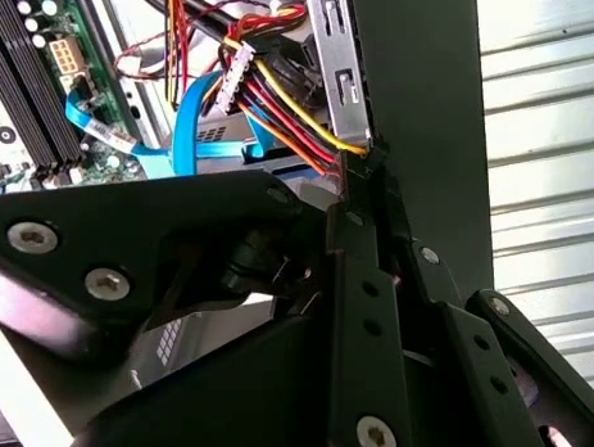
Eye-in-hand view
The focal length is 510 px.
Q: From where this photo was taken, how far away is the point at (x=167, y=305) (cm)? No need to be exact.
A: Maybe 10 cm.
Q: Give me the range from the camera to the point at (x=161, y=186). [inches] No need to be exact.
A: The point at (x=161, y=186) sits about 4 in away.
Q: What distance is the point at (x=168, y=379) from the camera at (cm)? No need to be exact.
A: It's 7 cm away.
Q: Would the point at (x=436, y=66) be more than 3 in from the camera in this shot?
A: Yes.
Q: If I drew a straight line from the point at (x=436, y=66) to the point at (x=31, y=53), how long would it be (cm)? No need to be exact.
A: The distance is about 26 cm.
